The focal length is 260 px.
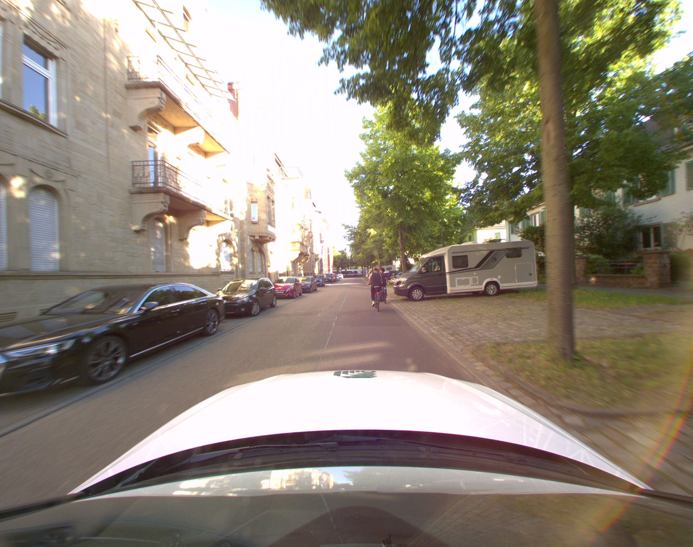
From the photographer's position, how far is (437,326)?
22.9 ft

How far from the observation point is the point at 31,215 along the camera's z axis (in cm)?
605

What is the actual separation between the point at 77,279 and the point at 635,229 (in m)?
24.8

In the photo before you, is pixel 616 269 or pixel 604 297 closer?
pixel 604 297

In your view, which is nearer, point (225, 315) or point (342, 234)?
point (225, 315)

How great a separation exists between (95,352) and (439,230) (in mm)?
24100

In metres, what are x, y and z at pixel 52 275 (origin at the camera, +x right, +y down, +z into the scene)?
(-7.32, 0.09, 6.35)

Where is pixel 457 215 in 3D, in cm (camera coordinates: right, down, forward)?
(966, -507, 2370)

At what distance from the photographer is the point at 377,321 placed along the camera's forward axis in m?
8.13

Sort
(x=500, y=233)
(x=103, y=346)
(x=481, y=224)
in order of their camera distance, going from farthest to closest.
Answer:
(x=500, y=233), (x=481, y=224), (x=103, y=346)

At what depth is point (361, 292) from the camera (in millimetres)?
20911

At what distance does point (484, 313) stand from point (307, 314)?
6.22 metres

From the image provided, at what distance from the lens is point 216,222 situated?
13.3 m

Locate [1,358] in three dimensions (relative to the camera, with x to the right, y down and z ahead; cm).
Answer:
(-440, 107, 326)

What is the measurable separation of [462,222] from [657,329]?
20.3 meters

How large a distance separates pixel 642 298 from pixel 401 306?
7.51 metres

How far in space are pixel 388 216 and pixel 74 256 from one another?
47.3 ft

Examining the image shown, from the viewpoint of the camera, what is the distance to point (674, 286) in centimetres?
1033

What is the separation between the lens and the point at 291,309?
11.9 metres

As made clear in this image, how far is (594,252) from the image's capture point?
602 inches

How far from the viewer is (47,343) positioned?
3438 millimetres

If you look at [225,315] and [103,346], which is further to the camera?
[225,315]

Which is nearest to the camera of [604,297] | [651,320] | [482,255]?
[651,320]
